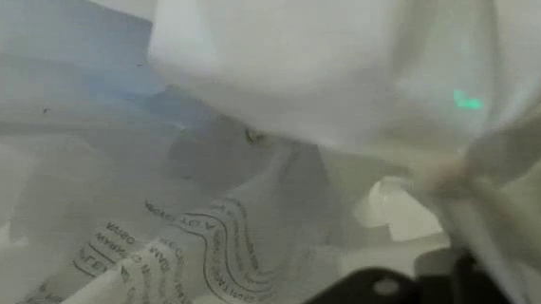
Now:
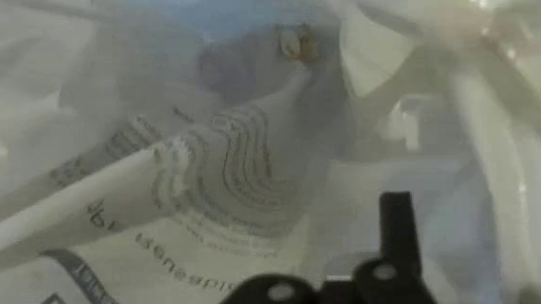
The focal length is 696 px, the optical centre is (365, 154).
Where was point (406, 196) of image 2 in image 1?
moved
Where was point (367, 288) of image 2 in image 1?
on the gripper
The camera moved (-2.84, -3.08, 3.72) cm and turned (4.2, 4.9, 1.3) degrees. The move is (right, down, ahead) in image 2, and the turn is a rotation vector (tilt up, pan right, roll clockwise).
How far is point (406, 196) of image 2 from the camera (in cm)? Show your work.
In image 1: it moved, so can't triangulate
Depth ≈ 16.1 cm
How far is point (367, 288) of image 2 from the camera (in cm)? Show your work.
In image 1: it moves with the camera, so can't triangulate
Depth ≈ 12.1 cm
